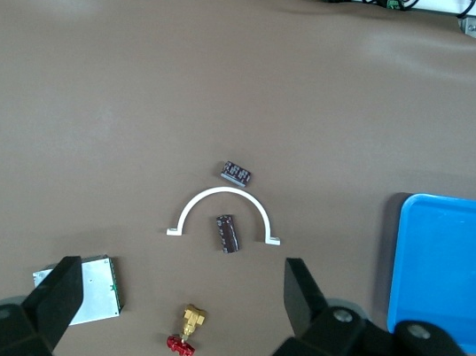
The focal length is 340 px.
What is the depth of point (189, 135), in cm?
62.7
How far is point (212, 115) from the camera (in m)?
0.629
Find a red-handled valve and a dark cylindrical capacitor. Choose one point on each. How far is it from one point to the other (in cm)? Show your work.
Red-handled valve: pixel (189, 331), depth ≈ 58.6 cm
Dark cylindrical capacitor: pixel (227, 234), depth ≈ 59.7 cm
Gap across the image ≈ 17.8 cm
Depth gap = 59.7 − 58.6 = 1.1 cm
Total distance = √(gap across the image² + depth gap²) = √(17.8² + 1.1²) = 17.8 cm
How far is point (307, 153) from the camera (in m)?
0.631
